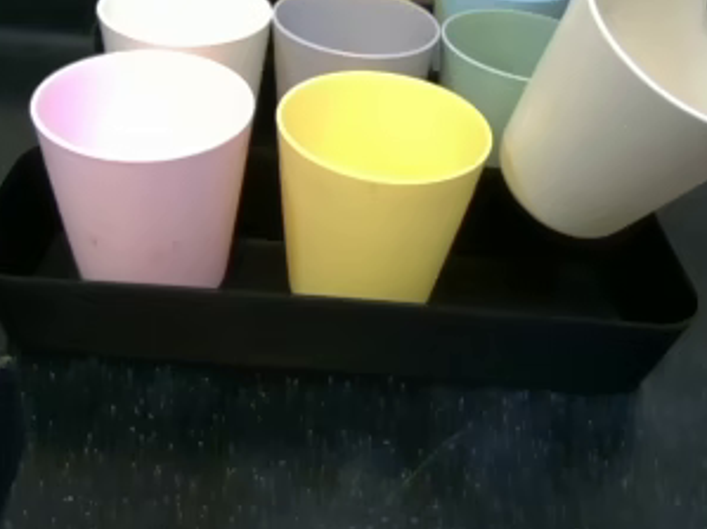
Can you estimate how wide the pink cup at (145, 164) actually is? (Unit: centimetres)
6.5 cm
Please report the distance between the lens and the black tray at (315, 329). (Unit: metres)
0.271 m
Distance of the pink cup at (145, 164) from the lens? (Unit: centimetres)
23.9 cm
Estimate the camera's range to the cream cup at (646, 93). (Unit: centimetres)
22.0 cm
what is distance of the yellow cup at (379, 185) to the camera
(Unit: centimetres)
24.5 cm
